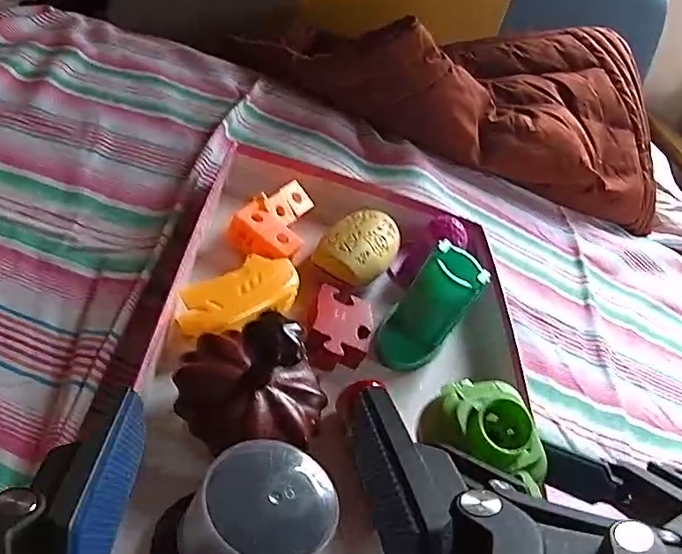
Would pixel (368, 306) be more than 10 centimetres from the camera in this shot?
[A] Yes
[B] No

[A] Yes

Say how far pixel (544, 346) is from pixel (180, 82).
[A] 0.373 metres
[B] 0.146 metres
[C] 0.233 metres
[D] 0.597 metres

[A] 0.373 metres

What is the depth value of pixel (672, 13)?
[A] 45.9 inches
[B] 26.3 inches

[A] 45.9 inches

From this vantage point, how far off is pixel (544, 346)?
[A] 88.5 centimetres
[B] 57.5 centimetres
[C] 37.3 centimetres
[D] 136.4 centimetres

[C] 37.3 centimetres

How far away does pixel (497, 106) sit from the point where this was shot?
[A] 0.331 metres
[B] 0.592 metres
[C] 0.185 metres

[B] 0.592 metres

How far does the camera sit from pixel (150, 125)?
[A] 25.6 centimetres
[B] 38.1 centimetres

[B] 38.1 centimetres

